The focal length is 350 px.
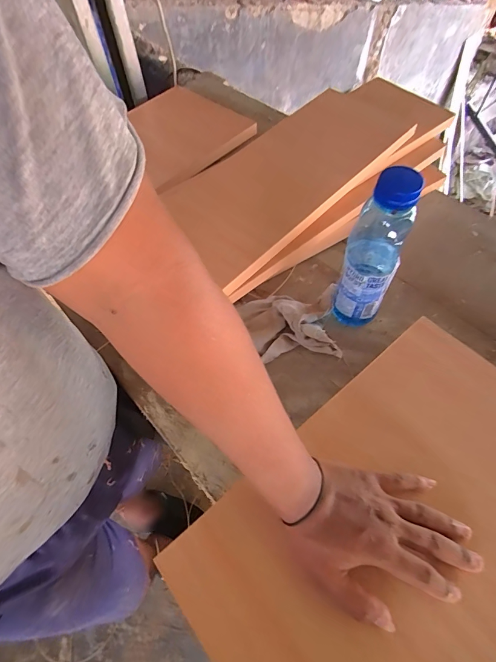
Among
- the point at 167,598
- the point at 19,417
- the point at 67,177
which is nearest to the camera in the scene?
the point at 67,177

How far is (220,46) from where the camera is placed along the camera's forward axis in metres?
2.279

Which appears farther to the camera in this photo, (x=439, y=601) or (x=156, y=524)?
(x=156, y=524)

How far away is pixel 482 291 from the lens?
506mm

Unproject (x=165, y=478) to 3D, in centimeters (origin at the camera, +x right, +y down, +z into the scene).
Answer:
(-25.8, 46.1, 110.4)

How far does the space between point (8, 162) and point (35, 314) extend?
123 mm

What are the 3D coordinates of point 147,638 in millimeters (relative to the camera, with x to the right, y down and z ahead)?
(-266, 817, 938)

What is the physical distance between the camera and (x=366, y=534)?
0.953 feet

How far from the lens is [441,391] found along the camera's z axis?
15.70 inches

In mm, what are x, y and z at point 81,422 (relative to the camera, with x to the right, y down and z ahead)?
(-149, 81, 316)

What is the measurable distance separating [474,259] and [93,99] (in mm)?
563

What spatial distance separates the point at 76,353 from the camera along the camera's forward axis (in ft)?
0.967

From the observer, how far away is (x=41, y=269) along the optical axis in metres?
0.165

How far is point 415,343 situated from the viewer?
1.428ft

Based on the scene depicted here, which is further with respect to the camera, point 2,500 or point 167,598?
point 167,598

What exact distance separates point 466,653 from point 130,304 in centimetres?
37.2

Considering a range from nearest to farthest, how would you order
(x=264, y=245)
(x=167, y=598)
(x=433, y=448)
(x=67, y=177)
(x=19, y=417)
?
(x=67, y=177) < (x=19, y=417) < (x=433, y=448) < (x=264, y=245) < (x=167, y=598)

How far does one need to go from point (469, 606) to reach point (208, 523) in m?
0.232

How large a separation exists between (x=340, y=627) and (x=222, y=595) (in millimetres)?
100

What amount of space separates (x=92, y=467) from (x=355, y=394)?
11.41 inches

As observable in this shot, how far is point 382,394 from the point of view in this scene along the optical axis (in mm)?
401

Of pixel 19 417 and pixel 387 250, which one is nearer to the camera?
pixel 19 417

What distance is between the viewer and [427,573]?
0.283 meters
